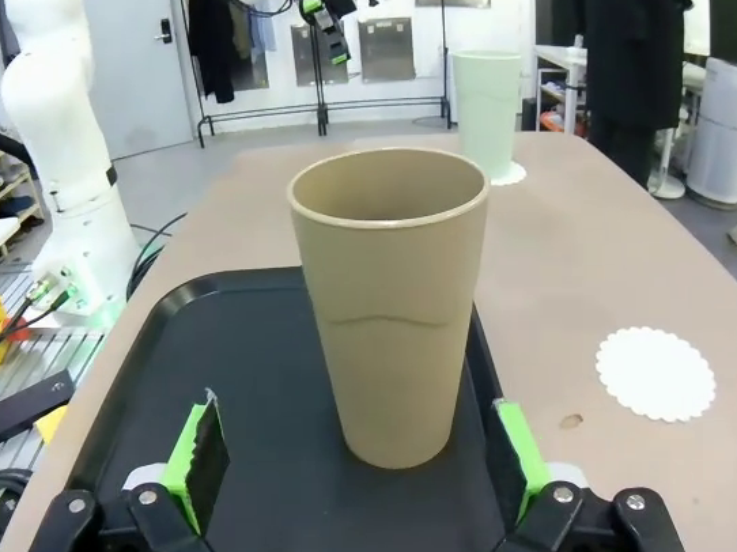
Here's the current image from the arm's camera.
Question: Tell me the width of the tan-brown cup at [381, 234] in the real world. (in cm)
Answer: 7.0

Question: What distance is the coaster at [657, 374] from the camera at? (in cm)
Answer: 30.0

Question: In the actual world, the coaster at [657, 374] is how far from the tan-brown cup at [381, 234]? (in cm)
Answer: 25.6

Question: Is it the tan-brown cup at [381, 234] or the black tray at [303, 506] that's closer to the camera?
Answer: tan-brown cup

